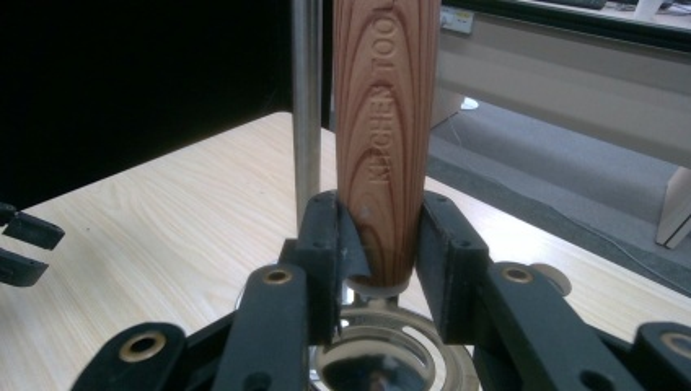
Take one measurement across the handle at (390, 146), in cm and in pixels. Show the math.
Physical size ≈ 2.3 cm
Opposite edges: (336, 146), (427, 146)
Size in pixels = 427 - 336 = 91 px
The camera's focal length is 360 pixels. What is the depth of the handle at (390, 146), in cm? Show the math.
Depth = focal length × physical size / size in pixels = 360 × 2.3 / 91 = 9.1 cm
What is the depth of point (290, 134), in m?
0.631
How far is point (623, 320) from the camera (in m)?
0.377
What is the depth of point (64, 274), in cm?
37.6
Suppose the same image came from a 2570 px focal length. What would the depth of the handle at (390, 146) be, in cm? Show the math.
Depth = focal length × physical size / size in pixels = 2570 × 2.3 / 91 = 65.0 cm
